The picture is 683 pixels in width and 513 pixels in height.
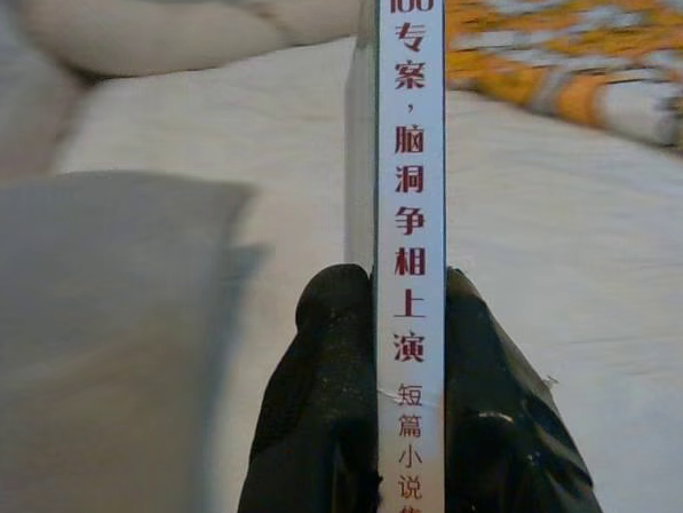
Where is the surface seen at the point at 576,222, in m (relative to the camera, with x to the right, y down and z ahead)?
(0.261, -0.038, 0.505)

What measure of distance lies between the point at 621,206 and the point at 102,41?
983 mm

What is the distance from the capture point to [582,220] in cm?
50.6

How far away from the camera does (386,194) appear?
0.221 ft

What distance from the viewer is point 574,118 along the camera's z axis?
0.674 m

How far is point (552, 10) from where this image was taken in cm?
107.8

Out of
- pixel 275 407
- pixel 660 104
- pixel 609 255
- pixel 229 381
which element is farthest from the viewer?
pixel 660 104

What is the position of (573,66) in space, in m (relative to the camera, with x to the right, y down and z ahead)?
(0.391, -0.319, 0.758)

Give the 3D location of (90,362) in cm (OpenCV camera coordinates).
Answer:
(-12.7, 5.4, 23.7)

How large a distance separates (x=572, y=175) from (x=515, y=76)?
25.4cm

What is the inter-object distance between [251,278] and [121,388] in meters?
0.242

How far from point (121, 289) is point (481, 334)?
0.262 m

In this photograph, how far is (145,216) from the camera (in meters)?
0.339

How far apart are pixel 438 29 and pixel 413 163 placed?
0.069 ft

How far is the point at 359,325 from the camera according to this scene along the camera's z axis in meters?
0.070

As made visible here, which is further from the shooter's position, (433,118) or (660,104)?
(660,104)

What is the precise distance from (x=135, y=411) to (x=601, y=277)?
0.410 metres

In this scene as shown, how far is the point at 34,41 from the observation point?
833mm

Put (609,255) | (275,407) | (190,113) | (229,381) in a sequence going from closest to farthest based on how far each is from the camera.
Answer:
(275,407)
(229,381)
(609,255)
(190,113)

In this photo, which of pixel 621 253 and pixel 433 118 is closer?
pixel 433 118

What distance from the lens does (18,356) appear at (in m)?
0.228

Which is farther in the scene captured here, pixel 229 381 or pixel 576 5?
pixel 576 5

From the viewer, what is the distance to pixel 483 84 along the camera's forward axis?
777mm
